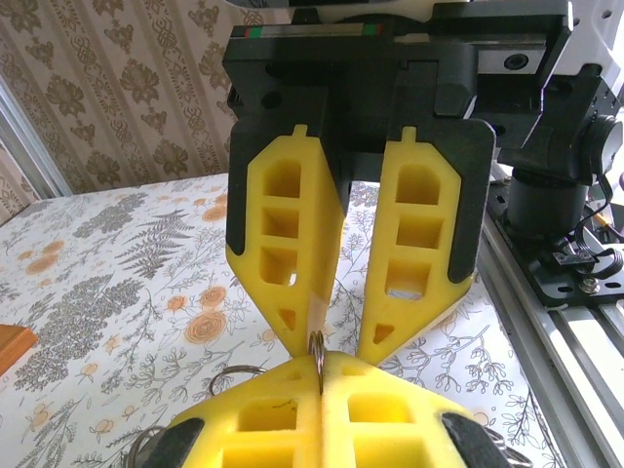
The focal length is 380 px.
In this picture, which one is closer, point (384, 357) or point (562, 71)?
point (384, 357)

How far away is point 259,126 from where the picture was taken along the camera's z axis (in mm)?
107

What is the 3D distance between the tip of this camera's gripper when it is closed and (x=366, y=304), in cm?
2.0

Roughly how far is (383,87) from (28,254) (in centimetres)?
60.2

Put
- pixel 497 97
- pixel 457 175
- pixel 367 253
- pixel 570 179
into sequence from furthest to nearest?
pixel 367 253
pixel 570 179
pixel 497 97
pixel 457 175

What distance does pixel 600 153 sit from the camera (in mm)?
276

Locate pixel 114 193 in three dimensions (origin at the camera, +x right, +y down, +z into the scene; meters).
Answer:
(-0.352, -0.072, 0.662)

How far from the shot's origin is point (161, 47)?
58.5 cm

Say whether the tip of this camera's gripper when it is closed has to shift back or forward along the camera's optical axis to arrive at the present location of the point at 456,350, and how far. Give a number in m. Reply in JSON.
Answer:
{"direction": "forward", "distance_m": 0.191}

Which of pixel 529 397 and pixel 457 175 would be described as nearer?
pixel 457 175

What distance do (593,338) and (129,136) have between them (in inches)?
28.34

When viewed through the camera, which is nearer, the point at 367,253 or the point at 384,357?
the point at 384,357

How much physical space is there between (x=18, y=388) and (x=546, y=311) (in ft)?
1.485

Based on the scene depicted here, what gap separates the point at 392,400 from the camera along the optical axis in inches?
2.80

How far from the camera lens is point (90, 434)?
280 millimetres

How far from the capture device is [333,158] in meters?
0.121

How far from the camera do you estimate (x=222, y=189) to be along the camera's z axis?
59.4 centimetres

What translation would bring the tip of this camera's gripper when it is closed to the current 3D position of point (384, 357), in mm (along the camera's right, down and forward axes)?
(16, -3, 3)

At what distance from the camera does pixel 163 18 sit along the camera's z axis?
561mm

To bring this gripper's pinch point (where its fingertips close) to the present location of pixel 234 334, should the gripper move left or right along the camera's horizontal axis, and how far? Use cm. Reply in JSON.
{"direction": "left", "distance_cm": 7.4}

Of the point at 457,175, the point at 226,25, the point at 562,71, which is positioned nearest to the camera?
the point at 457,175

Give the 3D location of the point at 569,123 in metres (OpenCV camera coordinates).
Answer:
(0.185, -0.081, 0.273)

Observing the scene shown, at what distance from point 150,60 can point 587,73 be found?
0.586 meters

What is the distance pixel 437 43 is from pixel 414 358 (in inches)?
9.43

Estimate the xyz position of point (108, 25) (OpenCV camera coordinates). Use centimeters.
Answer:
(-31.6, -31.9, 57.4)

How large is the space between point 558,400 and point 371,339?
22.2 centimetres

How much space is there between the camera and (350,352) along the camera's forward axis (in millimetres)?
300
